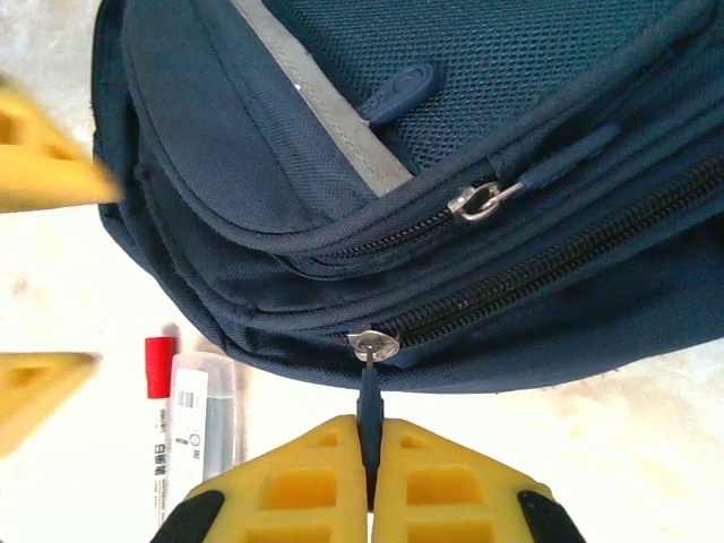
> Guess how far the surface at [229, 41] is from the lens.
Estimated at 0.147 metres.
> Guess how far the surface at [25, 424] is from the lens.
Estimated at 0.106 metres.
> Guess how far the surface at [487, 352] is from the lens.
Estimated at 0.127 metres.
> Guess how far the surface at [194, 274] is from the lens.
Estimated at 0.149 metres.
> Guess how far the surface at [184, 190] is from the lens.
Estimated at 0.136 metres.
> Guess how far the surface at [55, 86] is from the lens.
Estimated at 0.363 metres.
